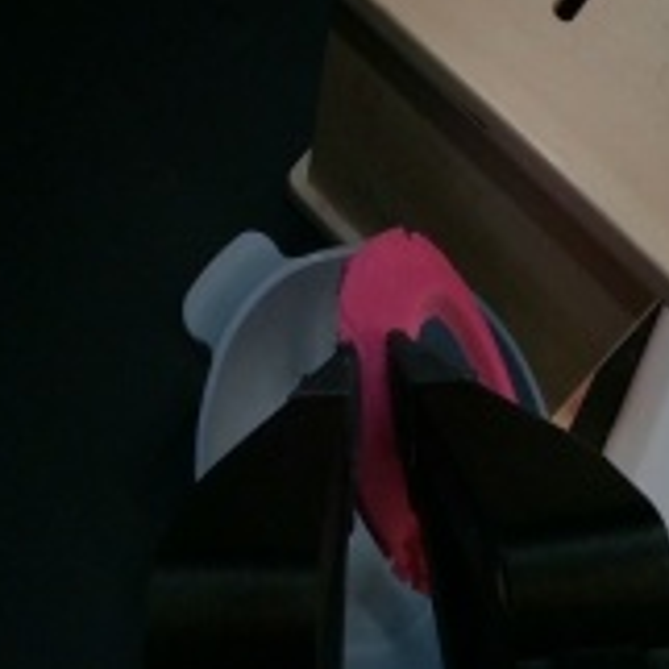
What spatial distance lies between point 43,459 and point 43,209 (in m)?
0.088

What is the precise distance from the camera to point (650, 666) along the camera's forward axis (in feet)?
0.233

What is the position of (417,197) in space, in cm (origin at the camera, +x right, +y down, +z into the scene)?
(3.2, -3.9, 24.5)

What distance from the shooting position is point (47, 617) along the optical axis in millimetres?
243

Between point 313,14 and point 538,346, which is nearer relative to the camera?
point 538,346

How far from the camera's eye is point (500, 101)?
190 mm

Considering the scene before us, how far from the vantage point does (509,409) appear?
103mm

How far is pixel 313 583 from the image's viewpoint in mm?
73

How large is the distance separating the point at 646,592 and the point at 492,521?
0.057ft

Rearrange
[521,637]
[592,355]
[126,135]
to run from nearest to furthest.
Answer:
[521,637]
[592,355]
[126,135]

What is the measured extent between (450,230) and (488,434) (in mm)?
152

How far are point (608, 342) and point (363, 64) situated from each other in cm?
11.0

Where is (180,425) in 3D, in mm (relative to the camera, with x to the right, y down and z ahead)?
(-63, 28, 272)

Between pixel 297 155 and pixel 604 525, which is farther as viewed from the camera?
pixel 297 155

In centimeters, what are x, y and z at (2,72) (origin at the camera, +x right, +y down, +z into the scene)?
(-16.4, -9.7, 31.6)

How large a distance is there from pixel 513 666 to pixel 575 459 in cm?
2.3

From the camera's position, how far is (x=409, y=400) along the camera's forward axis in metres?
0.121

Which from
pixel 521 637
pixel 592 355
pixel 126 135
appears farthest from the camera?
pixel 126 135

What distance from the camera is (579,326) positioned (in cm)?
21.9

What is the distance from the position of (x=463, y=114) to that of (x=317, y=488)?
0.144m

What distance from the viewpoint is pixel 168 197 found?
1.000 ft

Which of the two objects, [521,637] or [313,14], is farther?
[313,14]

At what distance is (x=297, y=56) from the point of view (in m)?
0.345
